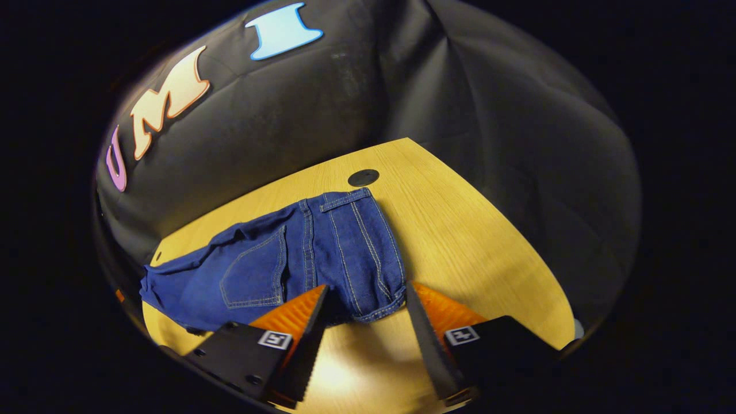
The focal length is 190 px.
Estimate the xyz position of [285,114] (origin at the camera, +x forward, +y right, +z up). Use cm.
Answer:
(35.4, -19.3, 26.2)

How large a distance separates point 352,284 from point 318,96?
43.7 centimetres

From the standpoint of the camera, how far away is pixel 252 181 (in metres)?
0.44

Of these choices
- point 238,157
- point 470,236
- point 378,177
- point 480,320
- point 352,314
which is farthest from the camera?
point 238,157

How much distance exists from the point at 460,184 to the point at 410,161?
0.12 m

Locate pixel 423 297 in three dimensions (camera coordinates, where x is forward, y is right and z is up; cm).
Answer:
(11.3, 3.9, -6.7)

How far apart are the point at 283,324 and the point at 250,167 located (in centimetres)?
47.2

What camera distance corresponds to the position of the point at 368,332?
12.5 centimetres

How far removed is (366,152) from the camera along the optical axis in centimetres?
42.8

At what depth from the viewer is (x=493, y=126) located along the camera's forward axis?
39.7cm

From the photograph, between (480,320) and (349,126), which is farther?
(349,126)

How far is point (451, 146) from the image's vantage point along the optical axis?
0.51 metres

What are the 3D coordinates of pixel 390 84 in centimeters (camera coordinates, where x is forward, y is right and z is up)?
(36.9, 6.1, 37.0)

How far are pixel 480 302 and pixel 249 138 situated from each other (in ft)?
1.80

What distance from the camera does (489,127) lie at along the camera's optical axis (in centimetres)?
41.1

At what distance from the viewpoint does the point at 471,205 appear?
0.22 metres

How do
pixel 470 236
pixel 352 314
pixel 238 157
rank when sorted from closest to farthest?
pixel 352 314
pixel 470 236
pixel 238 157

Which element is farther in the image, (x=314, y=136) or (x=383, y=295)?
(x=314, y=136)

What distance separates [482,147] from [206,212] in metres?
0.94

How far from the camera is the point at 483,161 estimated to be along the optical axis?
505 millimetres

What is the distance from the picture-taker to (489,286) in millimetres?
132

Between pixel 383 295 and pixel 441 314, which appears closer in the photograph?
pixel 441 314

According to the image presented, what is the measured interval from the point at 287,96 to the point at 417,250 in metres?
0.45
